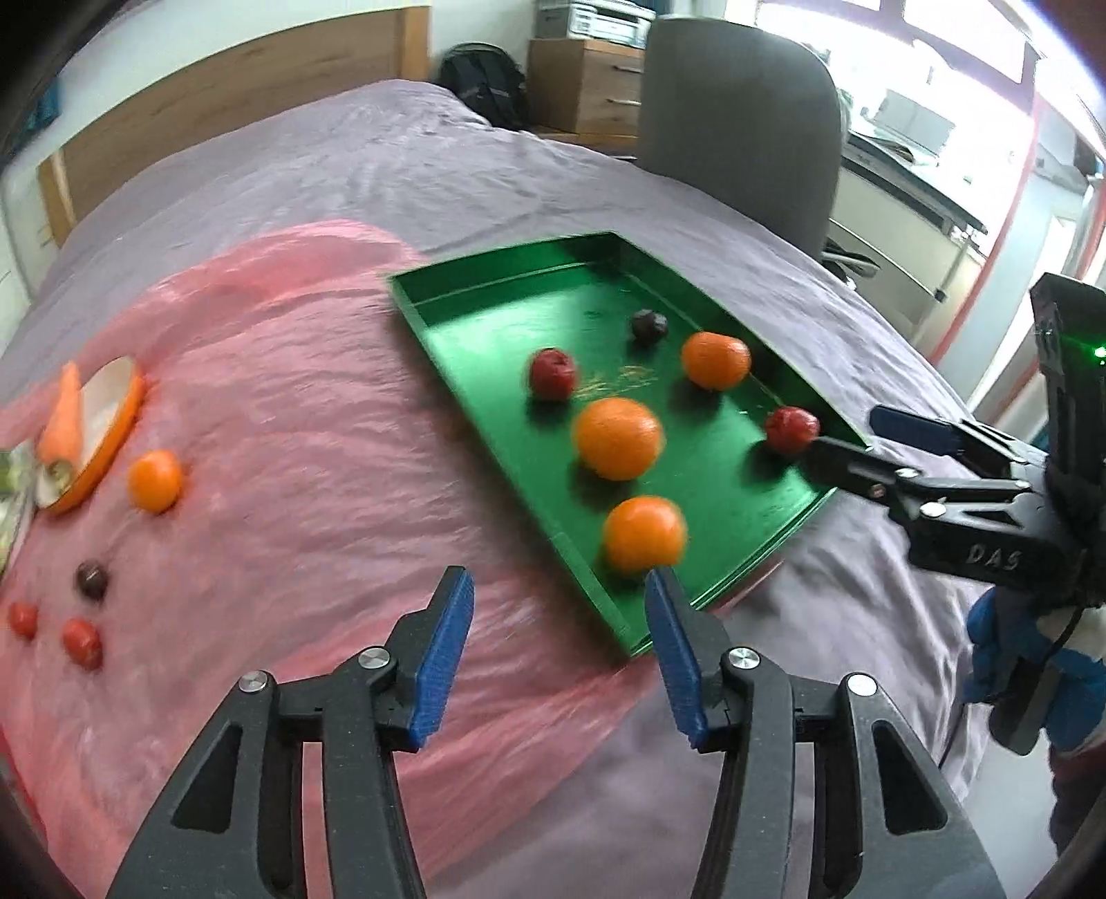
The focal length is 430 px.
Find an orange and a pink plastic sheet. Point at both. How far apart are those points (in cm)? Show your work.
Orange: pixel (645, 534), depth: about 18.0 cm
Pink plastic sheet: pixel (277, 415), depth: about 22.0 cm
Gap across the image: about 21.8 cm
Depth gap = 22.0 - 18.0 = 4.0 cm
Straight-line distance = sqrt(gap across the image^2 + depth gap^2) = sqrt(21.8^2 + 4.0^2) = 22.2 cm
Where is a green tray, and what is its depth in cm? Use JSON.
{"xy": [484, 326], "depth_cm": 30.0}
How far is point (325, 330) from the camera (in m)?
0.270
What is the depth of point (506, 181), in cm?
51.2
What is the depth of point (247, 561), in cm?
17.0
